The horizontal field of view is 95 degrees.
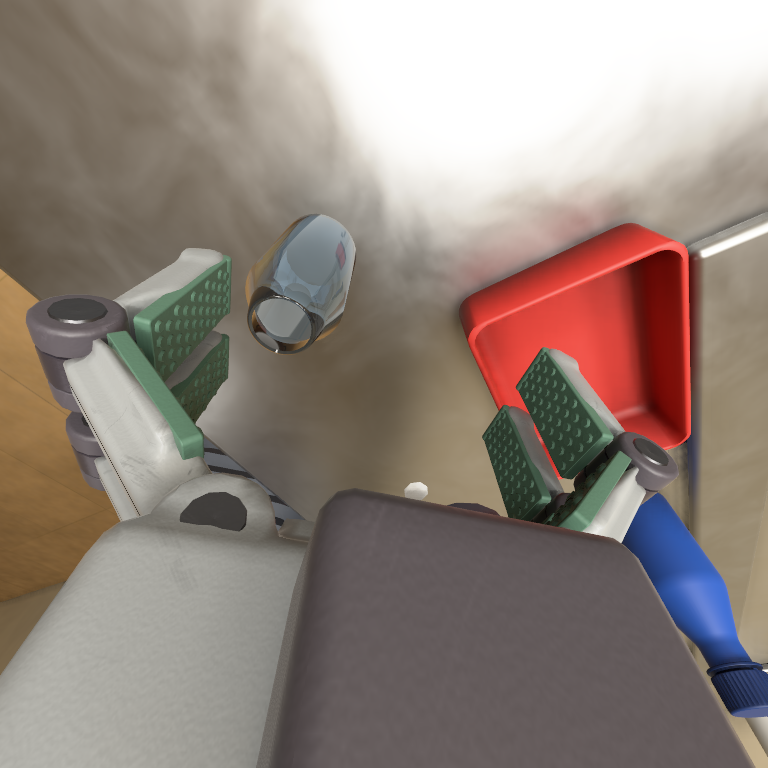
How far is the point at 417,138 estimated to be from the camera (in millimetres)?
143

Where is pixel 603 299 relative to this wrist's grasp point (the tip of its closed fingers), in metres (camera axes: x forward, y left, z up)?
(0.045, -0.116, 0.035)

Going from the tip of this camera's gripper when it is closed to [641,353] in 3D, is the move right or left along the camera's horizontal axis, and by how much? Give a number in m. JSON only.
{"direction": "right", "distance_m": 0.150}

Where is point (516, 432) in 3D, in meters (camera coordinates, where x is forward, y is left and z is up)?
(0.135, -0.051, -0.019)

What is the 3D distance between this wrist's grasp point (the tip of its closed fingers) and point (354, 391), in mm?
92

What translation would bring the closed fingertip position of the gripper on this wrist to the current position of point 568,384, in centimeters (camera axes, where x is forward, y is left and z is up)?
(-2.4, -6.2, -0.9)

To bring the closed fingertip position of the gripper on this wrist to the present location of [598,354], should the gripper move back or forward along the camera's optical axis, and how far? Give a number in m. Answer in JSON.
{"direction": "forward", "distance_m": 0.065}

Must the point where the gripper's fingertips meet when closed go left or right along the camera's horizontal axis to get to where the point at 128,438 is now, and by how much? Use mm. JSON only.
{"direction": "left", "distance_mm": 40}

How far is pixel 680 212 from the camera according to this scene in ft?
0.518

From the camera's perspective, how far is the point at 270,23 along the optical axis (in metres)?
0.123

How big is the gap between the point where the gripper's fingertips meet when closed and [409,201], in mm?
78

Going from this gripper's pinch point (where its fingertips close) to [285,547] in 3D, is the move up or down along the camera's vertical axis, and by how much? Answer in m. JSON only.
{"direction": "down", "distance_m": 0.030}

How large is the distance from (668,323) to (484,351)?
0.280 feet

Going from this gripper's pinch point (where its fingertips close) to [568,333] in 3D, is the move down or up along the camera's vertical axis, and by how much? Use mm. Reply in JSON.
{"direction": "up", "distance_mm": 19}

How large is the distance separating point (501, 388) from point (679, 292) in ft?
0.315

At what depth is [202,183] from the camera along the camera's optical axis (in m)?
0.154

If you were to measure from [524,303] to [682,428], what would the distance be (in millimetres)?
132

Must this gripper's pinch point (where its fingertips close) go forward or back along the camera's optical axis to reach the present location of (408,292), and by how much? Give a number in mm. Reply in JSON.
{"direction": "forward", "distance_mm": 47}

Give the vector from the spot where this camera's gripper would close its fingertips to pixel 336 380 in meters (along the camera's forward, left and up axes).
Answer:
(0.084, 0.028, -0.007)

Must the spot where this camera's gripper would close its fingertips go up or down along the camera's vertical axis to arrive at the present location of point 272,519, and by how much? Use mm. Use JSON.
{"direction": "down", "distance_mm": 28}
